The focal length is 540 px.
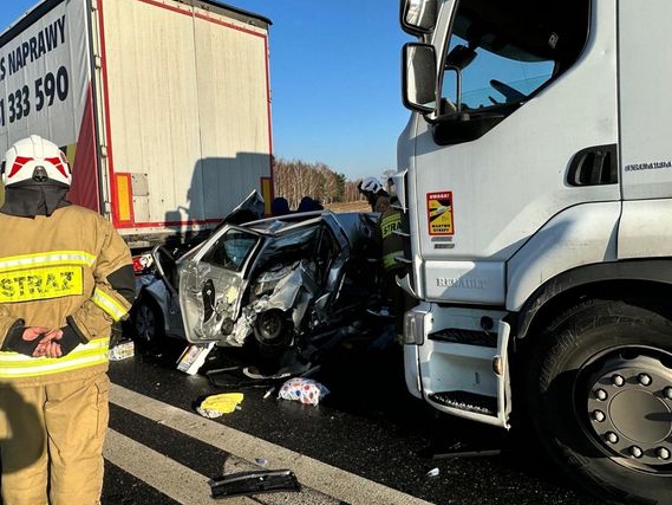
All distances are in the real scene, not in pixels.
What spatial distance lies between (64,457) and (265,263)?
360 centimetres

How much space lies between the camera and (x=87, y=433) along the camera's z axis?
2.32 metres

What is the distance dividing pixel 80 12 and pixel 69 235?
514 cm

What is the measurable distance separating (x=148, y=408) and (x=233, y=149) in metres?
4.36

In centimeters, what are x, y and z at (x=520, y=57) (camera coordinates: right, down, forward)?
(94, -99, 276)

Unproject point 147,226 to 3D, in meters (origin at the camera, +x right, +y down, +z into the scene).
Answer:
(-2.36, -0.32, 6.71)

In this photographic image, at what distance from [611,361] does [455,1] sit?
1.95m

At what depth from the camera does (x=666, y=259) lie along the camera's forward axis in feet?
7.61

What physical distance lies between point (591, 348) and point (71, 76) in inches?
256

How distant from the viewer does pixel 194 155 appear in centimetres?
722

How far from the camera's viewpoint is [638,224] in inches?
92.1

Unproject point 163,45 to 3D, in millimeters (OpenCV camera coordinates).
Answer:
(-2181, -2613, 6748)

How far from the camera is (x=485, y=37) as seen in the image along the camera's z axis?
2882 millimetres

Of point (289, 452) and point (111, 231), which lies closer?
point (111, 231)

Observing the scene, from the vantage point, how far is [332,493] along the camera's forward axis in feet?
9.55

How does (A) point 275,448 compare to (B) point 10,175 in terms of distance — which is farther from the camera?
(A) point 275,448

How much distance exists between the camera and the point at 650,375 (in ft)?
7.75

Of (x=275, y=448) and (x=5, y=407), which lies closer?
(x=5, y=407)

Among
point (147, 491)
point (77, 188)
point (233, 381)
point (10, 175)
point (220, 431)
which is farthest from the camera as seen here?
point (77, 188)

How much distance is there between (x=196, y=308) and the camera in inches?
211

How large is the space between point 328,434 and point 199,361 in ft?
6.61

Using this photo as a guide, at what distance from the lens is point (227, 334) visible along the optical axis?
5402mm

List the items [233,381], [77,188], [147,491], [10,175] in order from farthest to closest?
[77,188] → [233,381] → [147,491] → [10,175]
